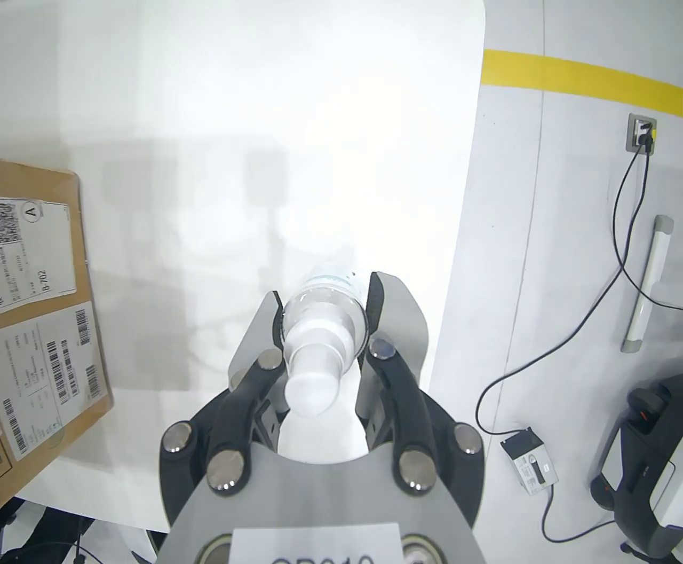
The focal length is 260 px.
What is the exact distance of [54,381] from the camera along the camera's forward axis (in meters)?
0.20

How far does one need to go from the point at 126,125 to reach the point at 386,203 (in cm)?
21.8

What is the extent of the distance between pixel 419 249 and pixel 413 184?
0.177 feet

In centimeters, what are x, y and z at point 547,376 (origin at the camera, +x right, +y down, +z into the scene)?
(76.0, 35.4, 87.4)

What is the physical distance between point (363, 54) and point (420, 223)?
137 mm

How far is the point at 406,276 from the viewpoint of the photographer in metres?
0.23

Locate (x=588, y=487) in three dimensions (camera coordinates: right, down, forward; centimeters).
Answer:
(112.9, 92.4, 99.8)

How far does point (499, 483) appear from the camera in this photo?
0.94 meters

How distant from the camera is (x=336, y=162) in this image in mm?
205

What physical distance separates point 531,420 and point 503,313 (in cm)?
42.8

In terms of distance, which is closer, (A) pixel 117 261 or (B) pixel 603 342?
(A) pixel 117 261

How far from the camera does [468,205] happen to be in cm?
77.7

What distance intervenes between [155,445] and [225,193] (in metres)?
0.28

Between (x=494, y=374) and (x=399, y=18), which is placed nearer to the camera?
(x=399, y=18)

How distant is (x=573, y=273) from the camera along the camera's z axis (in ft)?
2.72

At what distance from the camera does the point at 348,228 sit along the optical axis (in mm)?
217

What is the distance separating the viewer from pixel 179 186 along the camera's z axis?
0.21 m

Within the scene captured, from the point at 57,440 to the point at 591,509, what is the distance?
190.6 cm

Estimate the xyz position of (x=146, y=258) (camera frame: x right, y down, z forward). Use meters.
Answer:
(-0.163, -0.016, 0.223)

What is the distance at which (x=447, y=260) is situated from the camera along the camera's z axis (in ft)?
0.73
